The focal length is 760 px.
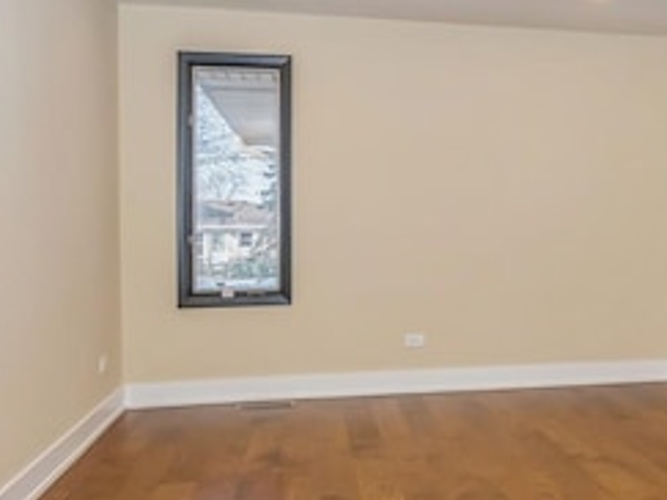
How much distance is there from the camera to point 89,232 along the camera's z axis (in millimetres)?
4363

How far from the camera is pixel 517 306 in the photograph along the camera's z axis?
5184 millimetres

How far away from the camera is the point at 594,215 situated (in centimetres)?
520

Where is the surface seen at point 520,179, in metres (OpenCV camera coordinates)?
(1.32, -0.49, 5.18)

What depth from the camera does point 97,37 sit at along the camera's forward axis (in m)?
4.60

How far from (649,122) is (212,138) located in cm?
300

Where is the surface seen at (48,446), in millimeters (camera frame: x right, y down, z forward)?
(-1195, 861, 3670)

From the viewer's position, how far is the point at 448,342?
17.0 feet

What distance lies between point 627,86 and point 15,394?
4187mm

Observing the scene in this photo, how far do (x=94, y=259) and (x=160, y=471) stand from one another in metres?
1.29

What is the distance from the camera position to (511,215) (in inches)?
204

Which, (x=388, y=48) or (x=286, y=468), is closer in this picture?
(x=286, y=468)

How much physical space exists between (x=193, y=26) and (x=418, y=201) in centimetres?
179

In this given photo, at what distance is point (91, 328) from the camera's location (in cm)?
443

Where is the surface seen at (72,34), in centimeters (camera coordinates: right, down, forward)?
(-122, -106, 411)

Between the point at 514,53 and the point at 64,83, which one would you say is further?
the point at 514,53

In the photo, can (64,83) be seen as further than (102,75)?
No

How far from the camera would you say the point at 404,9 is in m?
4.81

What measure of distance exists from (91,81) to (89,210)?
2.31 feet

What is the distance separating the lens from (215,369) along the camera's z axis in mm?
5150

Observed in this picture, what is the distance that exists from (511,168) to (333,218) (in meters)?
1.27
